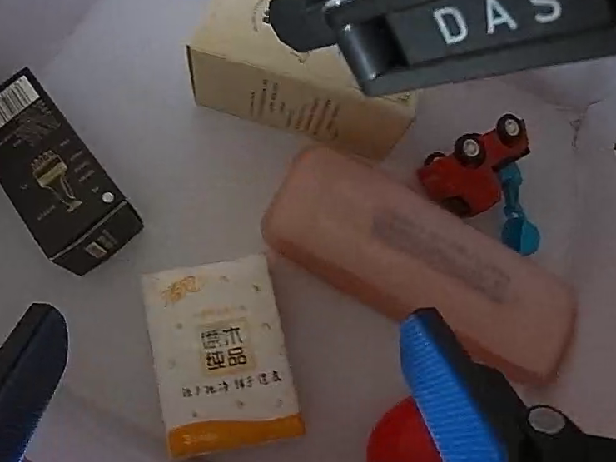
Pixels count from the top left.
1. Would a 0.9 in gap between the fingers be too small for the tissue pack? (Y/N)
Y
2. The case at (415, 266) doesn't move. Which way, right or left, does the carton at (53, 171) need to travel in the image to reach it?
right
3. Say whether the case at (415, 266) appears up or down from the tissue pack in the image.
up
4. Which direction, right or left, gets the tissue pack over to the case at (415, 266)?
right
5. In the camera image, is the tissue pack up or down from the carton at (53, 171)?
down
